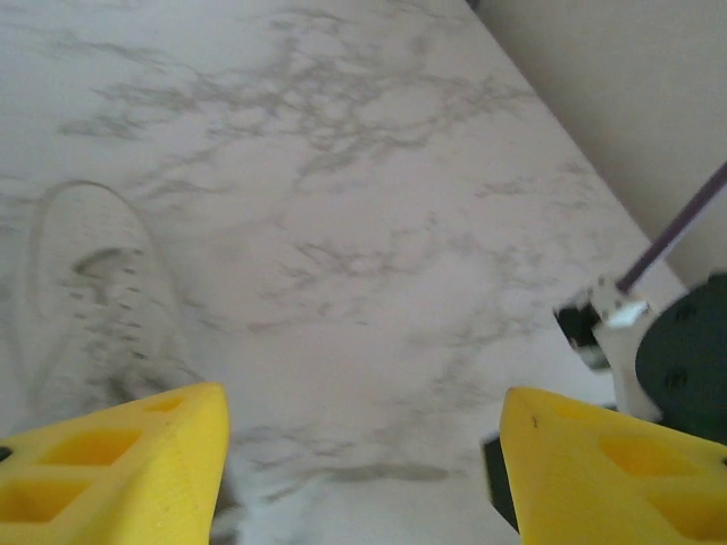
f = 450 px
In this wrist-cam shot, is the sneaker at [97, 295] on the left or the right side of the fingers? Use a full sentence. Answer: For alignment with the sneaker at [97, 295], the direction of travel is left.
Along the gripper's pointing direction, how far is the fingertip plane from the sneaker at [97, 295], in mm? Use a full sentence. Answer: Along the tool axis, the sneaker at [97, 295] sits beyond the tool tip by 140 mm.
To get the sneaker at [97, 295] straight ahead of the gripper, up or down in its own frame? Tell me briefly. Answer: Go down.
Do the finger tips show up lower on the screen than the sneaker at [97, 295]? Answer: Yes.
